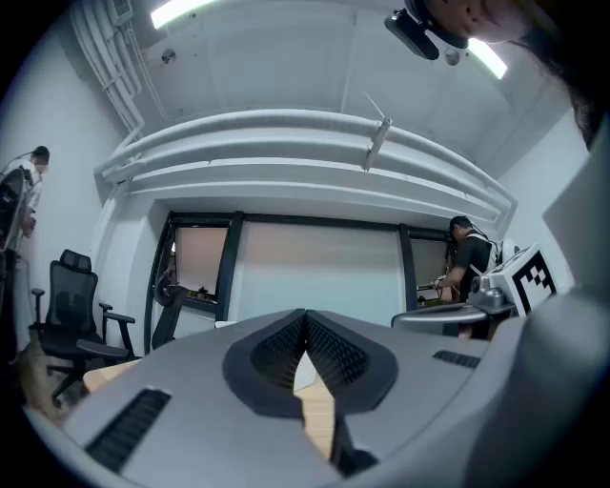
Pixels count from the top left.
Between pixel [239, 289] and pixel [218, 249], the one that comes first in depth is pixel [239, 289].
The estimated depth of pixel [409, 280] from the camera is 1.2 metres.
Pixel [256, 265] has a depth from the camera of 1.3 metres.
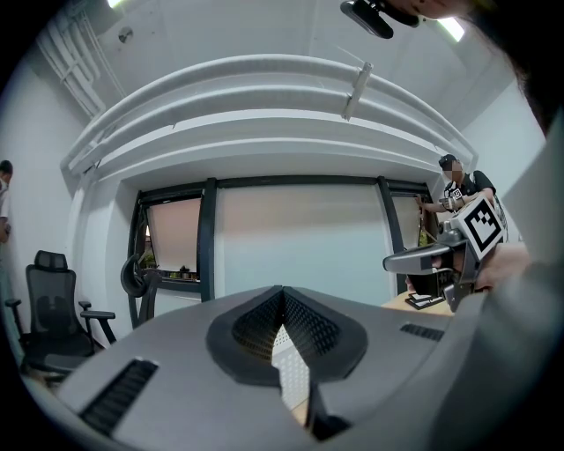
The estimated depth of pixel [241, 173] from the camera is 1.1 metres.
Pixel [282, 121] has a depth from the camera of 0.8 metres.
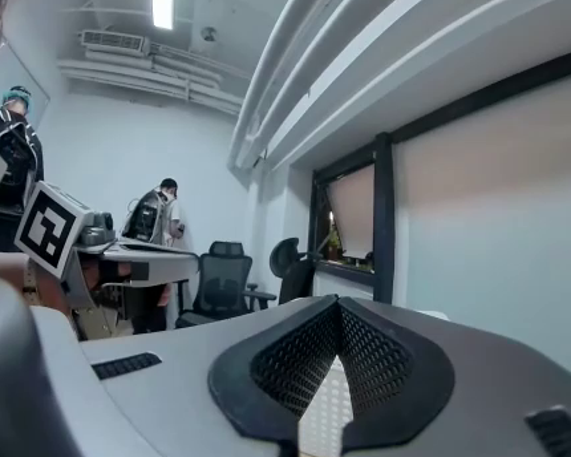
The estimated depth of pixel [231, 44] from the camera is 1.9 metres.
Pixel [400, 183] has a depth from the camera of 1.0 metres.
